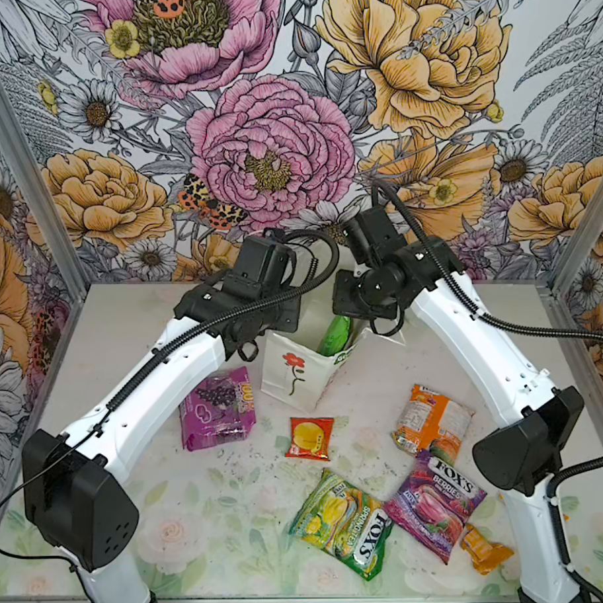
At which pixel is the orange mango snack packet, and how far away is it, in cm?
(431, 421), 95.3 cm
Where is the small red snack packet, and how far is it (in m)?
(310, 438), 0.946 m
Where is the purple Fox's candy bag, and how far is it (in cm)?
(433, 505), 85.9 cm
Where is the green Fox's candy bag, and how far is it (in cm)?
(336, 516), 84.6 cm
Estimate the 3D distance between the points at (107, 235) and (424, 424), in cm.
80.9
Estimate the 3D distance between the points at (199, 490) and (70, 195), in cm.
67.2
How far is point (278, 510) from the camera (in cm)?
88.4
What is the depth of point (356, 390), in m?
1.033
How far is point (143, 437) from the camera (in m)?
0.492
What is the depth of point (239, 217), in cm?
111.4
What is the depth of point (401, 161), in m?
1.023
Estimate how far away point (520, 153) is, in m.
1.015
